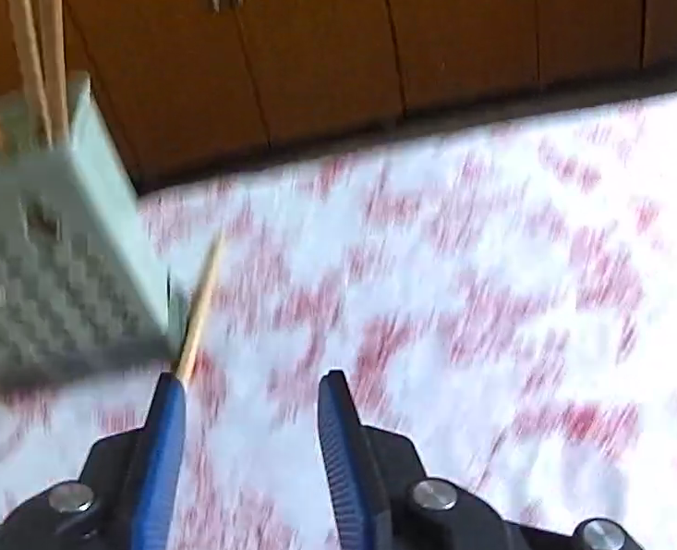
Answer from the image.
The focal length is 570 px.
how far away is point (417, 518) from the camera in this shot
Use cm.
Depth: 7.8 centimetres.
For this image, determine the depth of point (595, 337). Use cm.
That's 26.1 centimetres.
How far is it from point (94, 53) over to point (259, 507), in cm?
approx 131.0 centimetres
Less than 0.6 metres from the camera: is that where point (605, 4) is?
Nope
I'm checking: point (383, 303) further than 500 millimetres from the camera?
Nope
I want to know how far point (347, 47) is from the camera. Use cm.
Looks like 134.7 centimetres.
